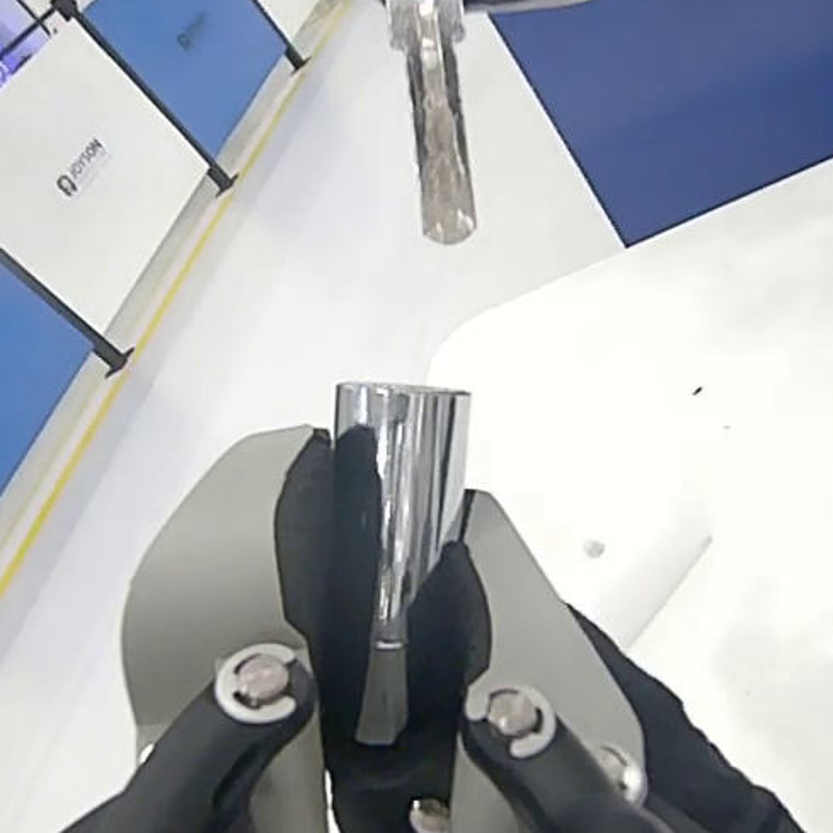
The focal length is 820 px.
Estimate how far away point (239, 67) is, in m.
4.70
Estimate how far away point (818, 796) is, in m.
0.33
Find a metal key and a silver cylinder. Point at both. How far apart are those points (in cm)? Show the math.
Metal key: pixel (425, 22), depth: about 10.5 cm
Silver cylinder: pixel (416, 428), depth: about 10.8 cm
Offset across the image: about 5.3 cm
Depth offset = 10.8 - 10.5 = 0.3 cm
Distance = sqrt(offset across the image^2 + depth offset^2) = sqrt(5.3^2 + 0.3^2) = 5.3 cm
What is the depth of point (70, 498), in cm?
303.3
